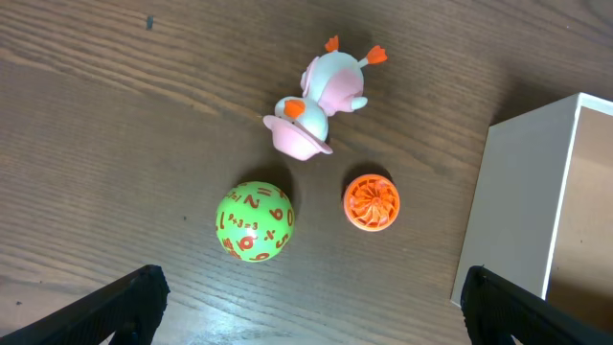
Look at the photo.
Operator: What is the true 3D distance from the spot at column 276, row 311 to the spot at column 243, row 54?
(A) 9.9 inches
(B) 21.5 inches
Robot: A
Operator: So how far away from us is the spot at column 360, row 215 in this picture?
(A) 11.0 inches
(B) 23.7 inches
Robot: A
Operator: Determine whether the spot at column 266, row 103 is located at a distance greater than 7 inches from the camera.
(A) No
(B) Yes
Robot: B
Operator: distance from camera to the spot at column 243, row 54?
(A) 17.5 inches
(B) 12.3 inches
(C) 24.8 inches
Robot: B
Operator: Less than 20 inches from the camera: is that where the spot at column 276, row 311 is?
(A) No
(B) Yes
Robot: B
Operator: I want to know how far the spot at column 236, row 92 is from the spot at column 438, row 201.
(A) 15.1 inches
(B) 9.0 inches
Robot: B
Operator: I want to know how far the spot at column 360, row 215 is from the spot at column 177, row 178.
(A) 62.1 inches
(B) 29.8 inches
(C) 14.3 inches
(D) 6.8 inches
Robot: D
